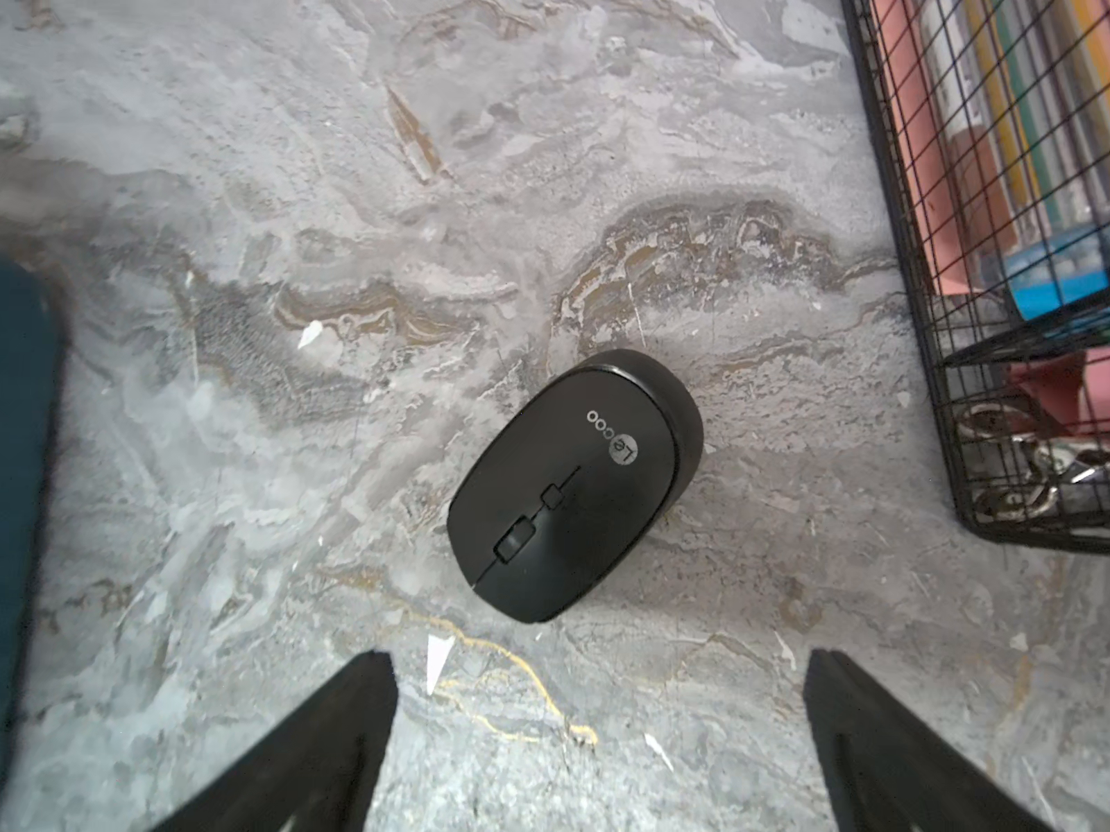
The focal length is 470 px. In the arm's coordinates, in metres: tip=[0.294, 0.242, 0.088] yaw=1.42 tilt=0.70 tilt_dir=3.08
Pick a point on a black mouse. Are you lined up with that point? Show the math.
Black mouse: at (591, 460)
Going straight down, the gripper lands at: (621, 611)
Gap right in the picture ≈ -0.009 m
Gap up in the picture ≈ 0.046 m
Picture right, in the arm's axes = (cos(yaw), sin(yaw)) = (cos(1.42), sin(1.42)) = (0.150, 0.989)
Picture up, in the arm's axes = (-sin(yaw), cos(yaw)) = (-0.989, 0.150)
Move = gap right × picture right + gap up × picture up = -0.009 × (0.150, 0.989) + 0.046 × (-0.989, 0.150) = (-0.047, -0.002) m
Target = tip + move = (0.294, 0.242) + (-0.047, -0.002) = (0.247, 0.240) m
Length of the move = √((-0.047)² + (-0.002)²) = 0.047 m
Lined up (within 0.02 m)? 0.047 ≥ 0.02, so no
